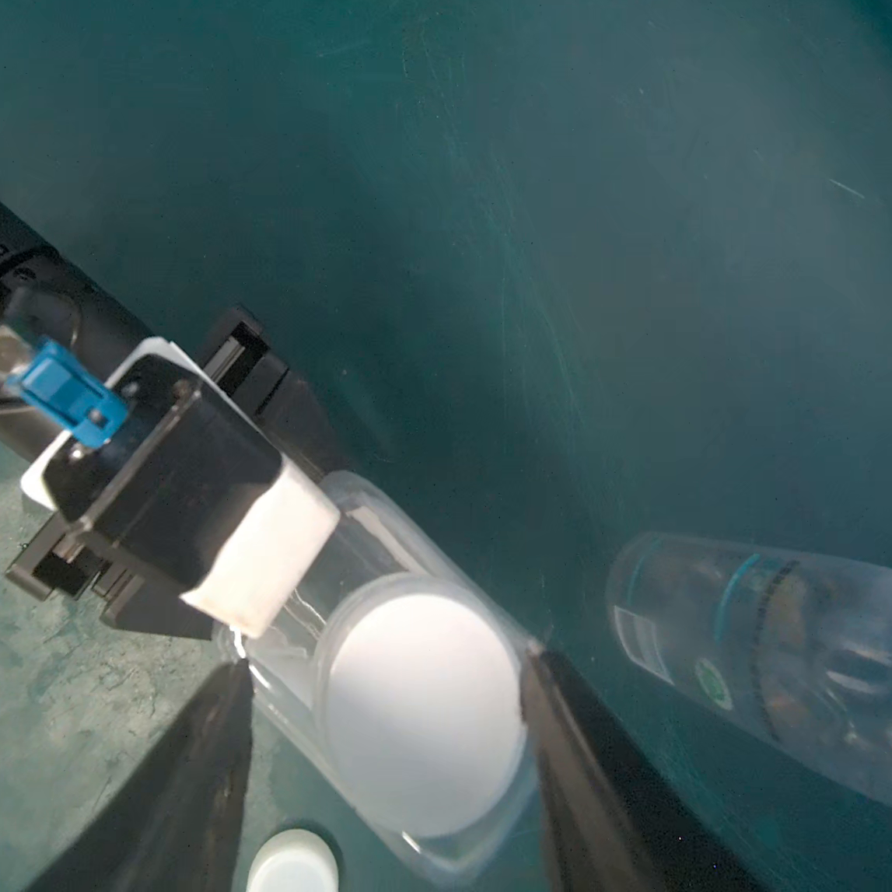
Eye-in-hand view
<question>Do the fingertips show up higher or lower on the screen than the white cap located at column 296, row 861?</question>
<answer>higher</answer>
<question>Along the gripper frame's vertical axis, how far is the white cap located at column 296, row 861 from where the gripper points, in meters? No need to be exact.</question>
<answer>down 0.18 metres</answer>
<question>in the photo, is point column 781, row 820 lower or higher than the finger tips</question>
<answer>lower</answer>
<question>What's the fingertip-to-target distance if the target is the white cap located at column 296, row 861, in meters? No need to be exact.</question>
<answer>approx 0.20 metres</answer>
